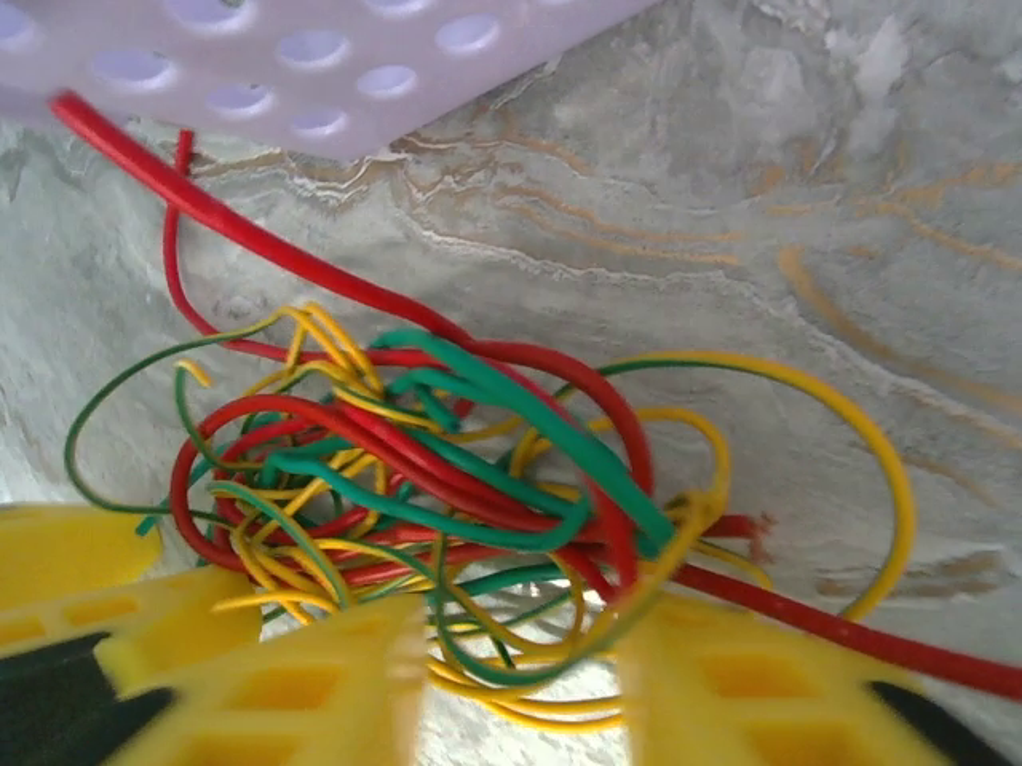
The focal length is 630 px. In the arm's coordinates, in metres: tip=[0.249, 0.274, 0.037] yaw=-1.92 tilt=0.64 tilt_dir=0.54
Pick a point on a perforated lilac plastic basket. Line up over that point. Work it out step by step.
Perforated lilac plastic basket: at (320, 64)
Where the gripper would land: (562, 586)
Gap right in the picture ≈ -0.017 m
Gap up in the picture ≈ 0.079 m
Picture right, in the arm's axes = (cos(yaw), sin(yaw)) = (cos(-1.92), sin(-1.92)) = (-0.342, -0.940)
Picture up, in the arm's axes = (-sin(yaw), cos(yaw)) = (0.940, -0.342)
Move = gap right * picture right + gap up * picture up = -0.017 * (-0.342, -0.940) + 0.079 * (0.940, -0.342) = (0.080, -0.011) m
New position = tip + move = (0.249, 0.274) + (0.080, -0.011) = (0.329, 0.263) m
Distance to move = sqrt(0.080^2 + (-0.011)^2) = 0.081 m
Lined up before the move (within 0.02 m)? 0.081 >= 0.02, so no
